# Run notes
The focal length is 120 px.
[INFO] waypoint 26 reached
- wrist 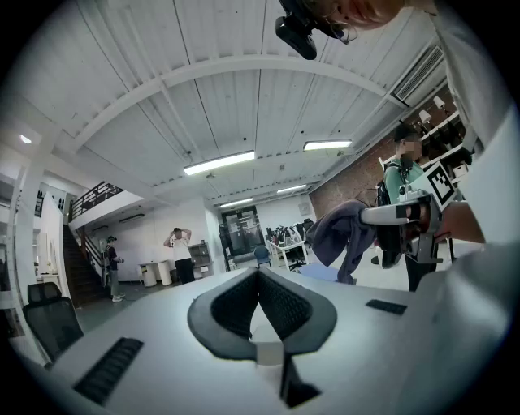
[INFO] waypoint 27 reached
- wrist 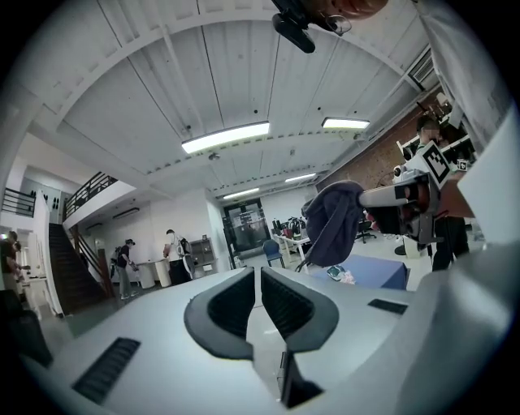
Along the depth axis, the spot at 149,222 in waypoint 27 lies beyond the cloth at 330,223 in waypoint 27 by 2.83 m.
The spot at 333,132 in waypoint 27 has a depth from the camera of 2.37 m.
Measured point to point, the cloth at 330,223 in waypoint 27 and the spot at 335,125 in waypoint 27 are 2.42 m apart.
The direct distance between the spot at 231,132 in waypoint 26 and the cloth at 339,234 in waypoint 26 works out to 2.10 m.
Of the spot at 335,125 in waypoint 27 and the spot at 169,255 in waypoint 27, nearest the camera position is the spot at 335,125 in waypoint 27.
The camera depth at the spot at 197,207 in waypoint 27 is 3.24 m.
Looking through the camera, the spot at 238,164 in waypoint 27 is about 2.96 m away.
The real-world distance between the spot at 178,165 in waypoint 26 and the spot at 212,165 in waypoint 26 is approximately 0.92 m.
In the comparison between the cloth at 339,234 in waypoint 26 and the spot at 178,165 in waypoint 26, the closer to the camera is the cloth at 339,234 in waypoint 26.
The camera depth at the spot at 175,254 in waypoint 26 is 2.51 m.
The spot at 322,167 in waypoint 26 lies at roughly 4.14 m from the camera.
